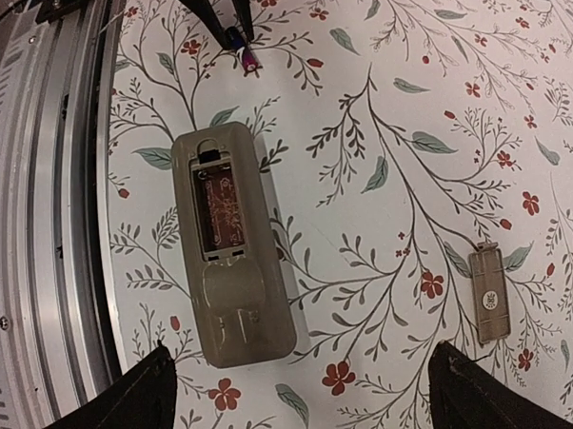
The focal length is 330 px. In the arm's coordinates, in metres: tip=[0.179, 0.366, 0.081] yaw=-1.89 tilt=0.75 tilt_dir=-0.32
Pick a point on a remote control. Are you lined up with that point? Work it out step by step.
Remote control: pixel (234, 248)
Going straight down, the gripper lands at: (301, 338)
Gap right in the picture ≈ -0.032 m
Gap up in the picture ≈ 0.046 m
Picture right, in the arm's axes = (cos(yaw), sin(yaw)) = (cos(-1.89), sin(-1.89)) = (-0.314, -0.949)
Picture up, in the arm's axes = (-sin(yaw), cos(yaw)) = (0.949, -0.314)
Move = gap right × picture right + gap up × picture up = -0.032 × (-0.314, -0.949) + 0.046 × (0.949, -0.314) = (0.054, 0.016) m
Target = tip + move = (0.179, 0.366) + (0.054, 0.016) = (0.233, 0.382) m
Distance to move = √(0.054² + 0.016²) = 0.056 m
Lined up (within 0.02 m)? 0.056 ≥ 0.02, so no
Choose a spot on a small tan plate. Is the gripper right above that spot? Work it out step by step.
Small tan plate: pixel (488, 291)
Going straight down, the gripper lands at: (301, 338)
Gap right in the picture ≈ 0.112 m
Gap up in the picture ≈ 0.017 m
Picture right, in the arm's axes = (cos(yaw), sin(yaw)) = (cos(-1.89), sin(-1.89)) = (-0.314, -0.949)
Picture up, in the arm's axes = (-sin(yaw), cos(yaw)) = (0.949, -0.314)
Move = gap right × picture right + gap up × picture up = 0.112 × (-0.314, -0.949) + 0.017 × (0.949, -0.314) = (-0.019, -0.112) m
Target = tip + move = (0.179, 0.366) + (-0.019, -0.112) = (0.160, 0.254) m
Distance to move = √((-0.019)² + (-0.112)²) = 0.114 m
Lined up (within 0.02 m)? 0.114 ≥ 0.02, so no
